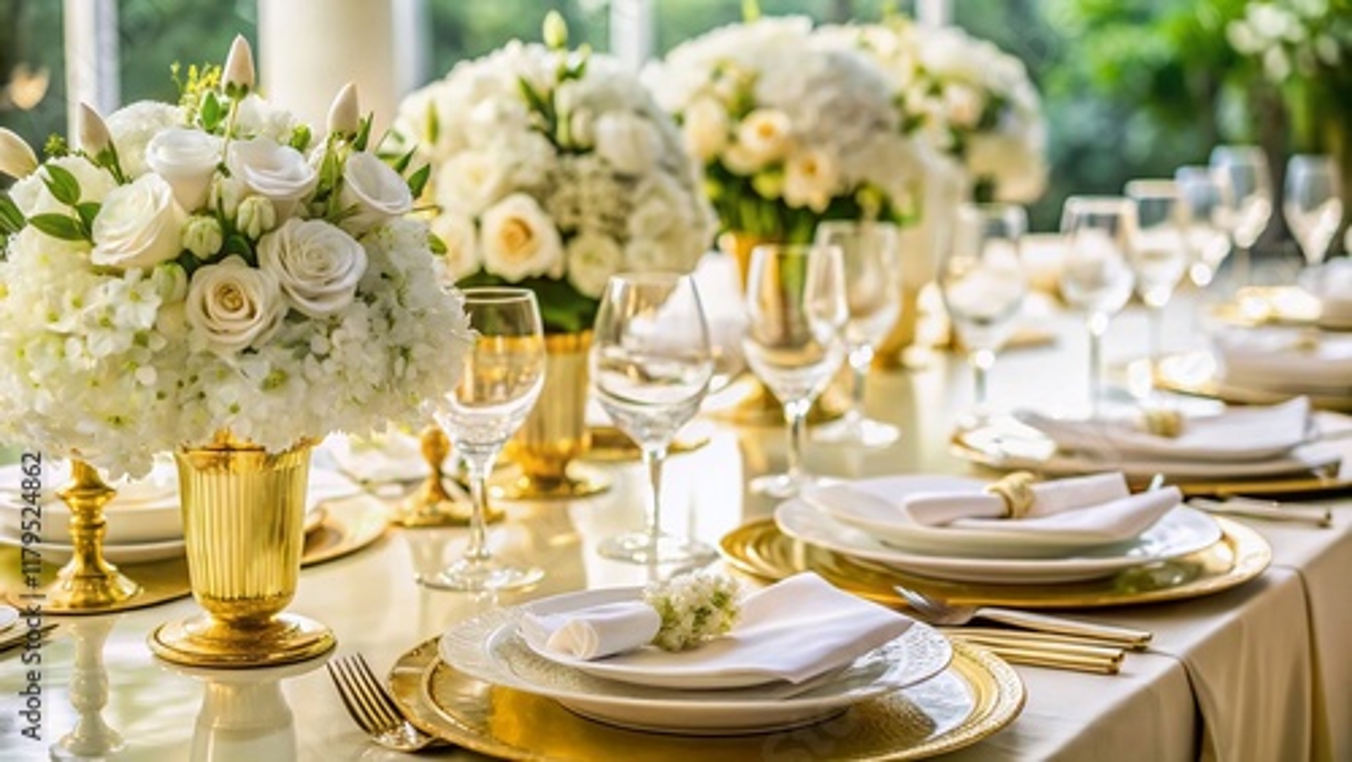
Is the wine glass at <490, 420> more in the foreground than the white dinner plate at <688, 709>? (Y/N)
N
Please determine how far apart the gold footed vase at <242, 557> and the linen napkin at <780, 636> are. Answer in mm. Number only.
317
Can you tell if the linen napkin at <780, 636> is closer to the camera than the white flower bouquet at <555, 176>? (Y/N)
Y
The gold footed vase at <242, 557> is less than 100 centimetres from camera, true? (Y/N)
N
